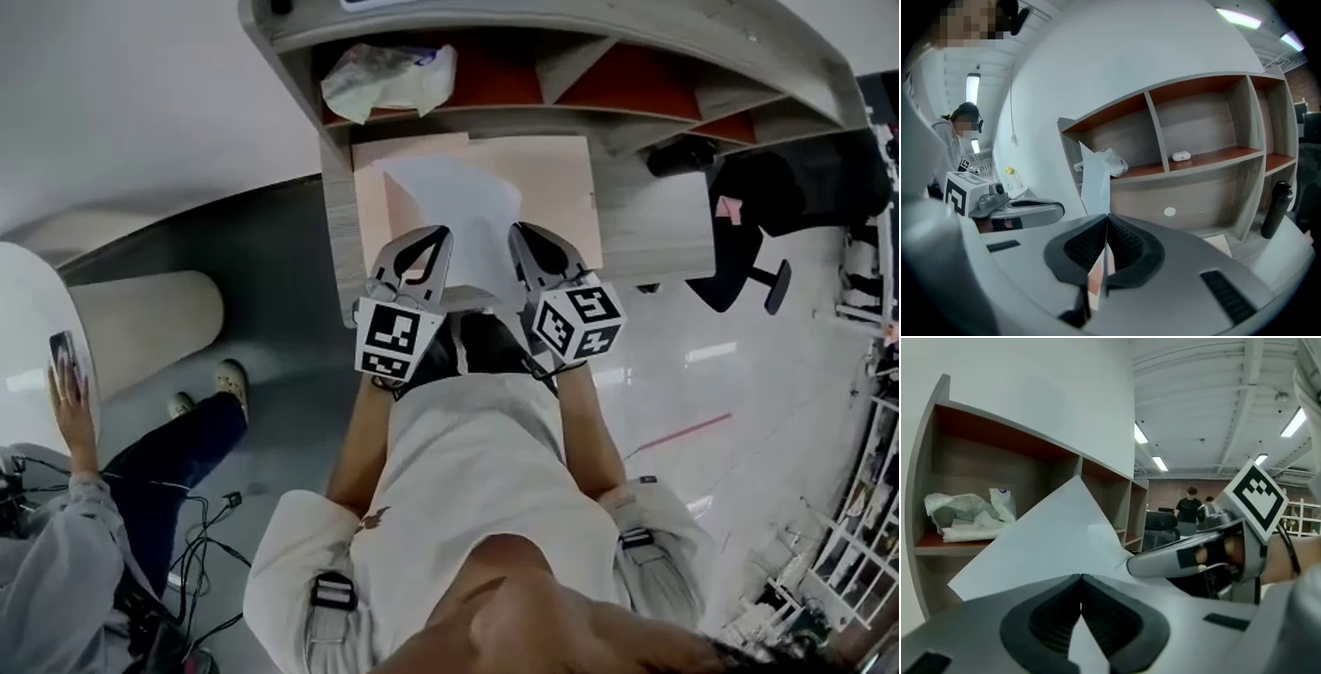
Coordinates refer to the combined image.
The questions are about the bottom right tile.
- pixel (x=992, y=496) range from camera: 16.6 cm
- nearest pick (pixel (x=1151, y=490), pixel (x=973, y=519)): pixel (x=973, y=519)
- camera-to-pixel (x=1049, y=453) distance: 31.1 cm
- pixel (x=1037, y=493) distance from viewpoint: 36.5 cm
